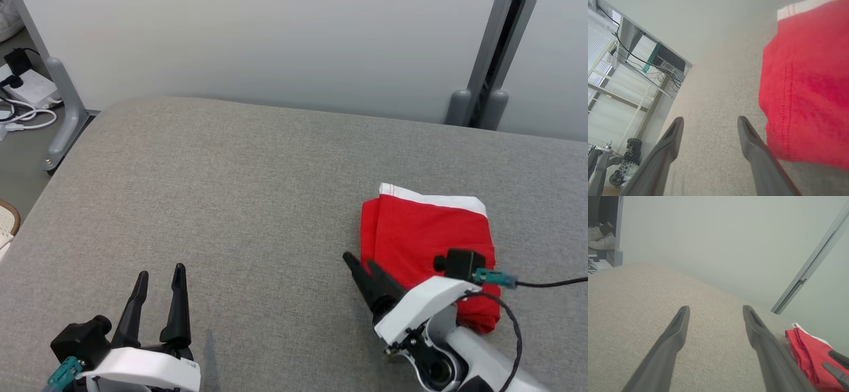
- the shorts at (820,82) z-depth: 9.3 centimeters
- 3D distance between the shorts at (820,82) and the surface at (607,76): 246.8 centimeters
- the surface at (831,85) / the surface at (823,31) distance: 5.0 centimeters
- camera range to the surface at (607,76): 185.7 centimeters
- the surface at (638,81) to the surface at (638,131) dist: 80.4 centimeters
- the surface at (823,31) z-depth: 11.0 centimeters
